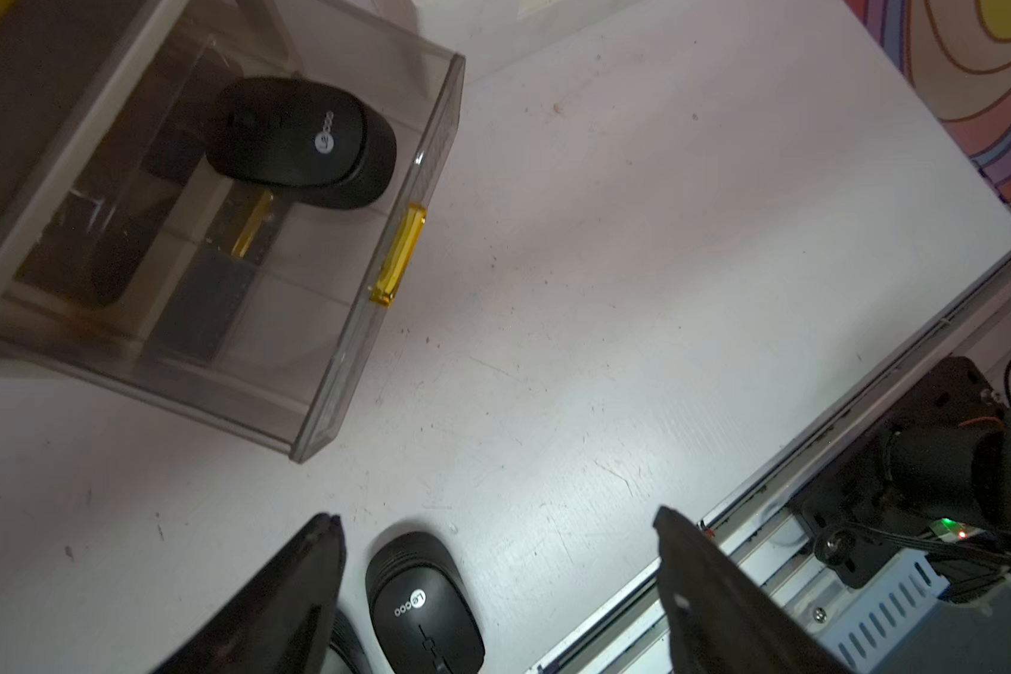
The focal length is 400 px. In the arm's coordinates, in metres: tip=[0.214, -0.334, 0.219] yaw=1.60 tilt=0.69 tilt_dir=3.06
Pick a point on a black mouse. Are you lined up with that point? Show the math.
Black mouse: pixel (422, 618)
Going straight down, the gripper lands at: (468, 446)
Offset right in the picture ≈ -0.029 m
Offset up in the picture ≈ -0.097 m
Picture right, in the arm's axes = (cos(yaw), sin(yaw)) = (cos(1.60), sin(1.60)) = (-0.029, 1.000)
Picture up, in the arm's axes = (-sin(yaw), cos(yaw)) = (-1.000, -0.029)
Move = offset right · picture right + offset up · picture up = -0.029 · (-0.029, 1.000) + (-0.097) · (-1.000, -0.029) = (0.098, -0.026) m
Goal = tip + move = (0.214, -0.334) + (0.098, -0.026) = (0.312, -0.360) m
Distance to move = √(0.098² + (-0.026)²) = 0.101 m
Lined up (within 0.02 m)? 0.101 ≥ 0.02, so no
